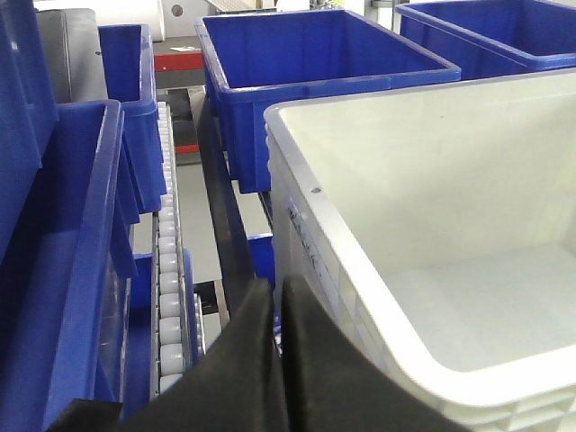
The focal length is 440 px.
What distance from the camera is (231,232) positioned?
0.57m

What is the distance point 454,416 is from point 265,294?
0.11 meters

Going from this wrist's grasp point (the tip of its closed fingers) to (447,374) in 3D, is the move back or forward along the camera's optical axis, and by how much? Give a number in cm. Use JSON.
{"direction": "forward", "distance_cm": 4.7}

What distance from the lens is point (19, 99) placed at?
39.4 centimetres

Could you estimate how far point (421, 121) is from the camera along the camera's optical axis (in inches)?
16.67

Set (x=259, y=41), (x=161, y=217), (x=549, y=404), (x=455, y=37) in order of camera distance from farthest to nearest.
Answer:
(x=259, y=41)
(x=455, y=37)
(x=161, y=217)
(x=549, y=404)

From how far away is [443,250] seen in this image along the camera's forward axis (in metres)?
0.51

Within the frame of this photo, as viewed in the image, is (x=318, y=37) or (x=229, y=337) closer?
(x=229, y=337)

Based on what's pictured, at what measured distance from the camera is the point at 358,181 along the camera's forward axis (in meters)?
0.44

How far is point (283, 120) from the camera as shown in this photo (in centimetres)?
38.8

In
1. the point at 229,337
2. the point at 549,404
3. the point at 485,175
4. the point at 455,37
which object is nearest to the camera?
the point at 229,337

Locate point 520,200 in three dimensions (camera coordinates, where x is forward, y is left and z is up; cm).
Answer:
(50.1, -27.1, -0.4)

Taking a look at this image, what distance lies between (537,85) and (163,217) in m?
0.48

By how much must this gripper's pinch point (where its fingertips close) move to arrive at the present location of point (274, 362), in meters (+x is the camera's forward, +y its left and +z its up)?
(0.093, 0.001, -0.049)

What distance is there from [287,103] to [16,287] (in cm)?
35.6

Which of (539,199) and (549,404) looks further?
(539,199)

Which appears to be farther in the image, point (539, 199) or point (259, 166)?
point (259, 166)

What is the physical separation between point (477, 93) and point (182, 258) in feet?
1.30

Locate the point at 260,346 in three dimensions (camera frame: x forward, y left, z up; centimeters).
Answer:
(8.5, 0.3, -2.8)

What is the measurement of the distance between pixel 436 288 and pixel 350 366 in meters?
0.46

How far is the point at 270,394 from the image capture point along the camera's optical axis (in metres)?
0.23

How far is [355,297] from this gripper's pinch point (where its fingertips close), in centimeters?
9.8

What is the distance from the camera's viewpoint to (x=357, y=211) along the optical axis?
46.1 cm

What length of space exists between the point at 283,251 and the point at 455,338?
20.1 cm

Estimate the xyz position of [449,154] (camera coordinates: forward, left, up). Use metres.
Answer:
(0.449, -0.173, 0.042)

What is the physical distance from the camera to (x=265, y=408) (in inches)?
2.90

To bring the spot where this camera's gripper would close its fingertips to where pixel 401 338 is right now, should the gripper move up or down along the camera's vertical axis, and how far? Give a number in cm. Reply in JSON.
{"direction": "down", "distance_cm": 2.8}
